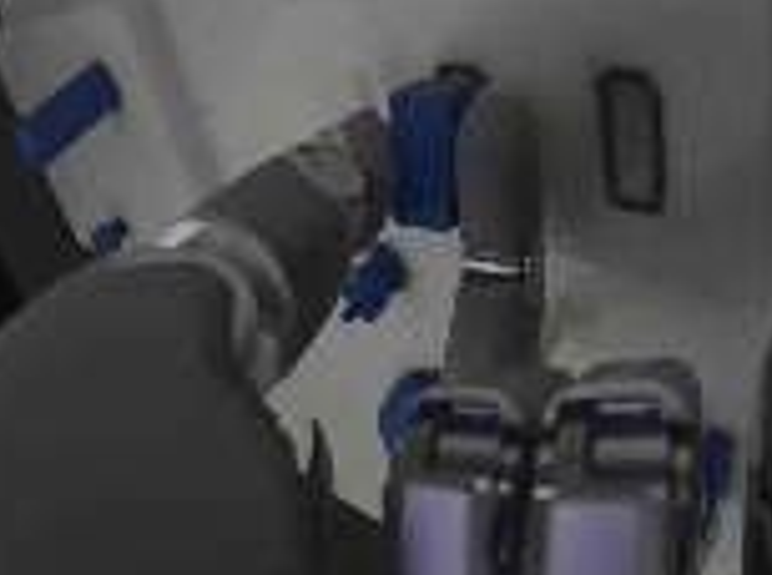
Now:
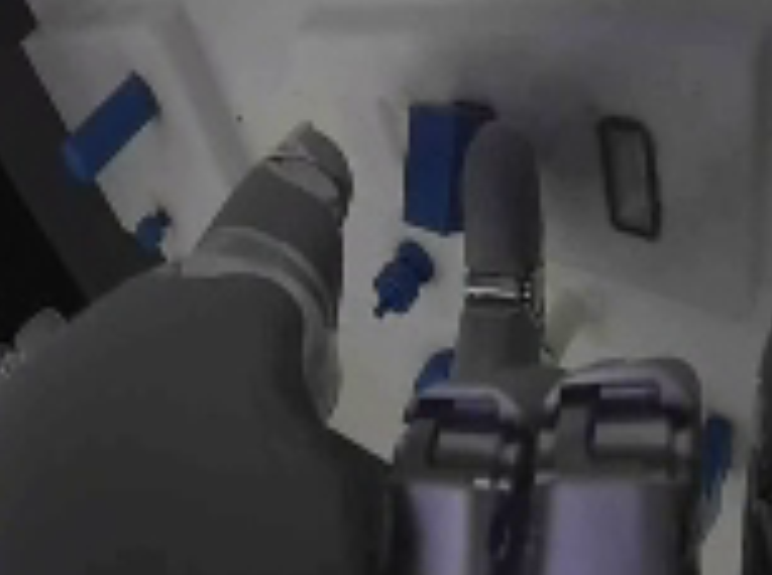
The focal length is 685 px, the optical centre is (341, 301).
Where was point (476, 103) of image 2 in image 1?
[466, 67]
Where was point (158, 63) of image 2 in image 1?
[123, 48]
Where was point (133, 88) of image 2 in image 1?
[94, 76]
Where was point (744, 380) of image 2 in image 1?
[746, 380]
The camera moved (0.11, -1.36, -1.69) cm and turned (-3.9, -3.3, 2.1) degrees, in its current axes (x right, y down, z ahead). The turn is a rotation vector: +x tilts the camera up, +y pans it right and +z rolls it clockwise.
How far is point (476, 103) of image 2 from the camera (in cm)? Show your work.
Same point in image 1: (466, 67)
Lens distortion: too large to triangulate
Depth ≈ 14.9 cm
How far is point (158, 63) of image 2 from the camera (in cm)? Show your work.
Same point in image 1: (123, 48)
Lens distortion: too large to triangulate
Depth ≈ 23.4 cm
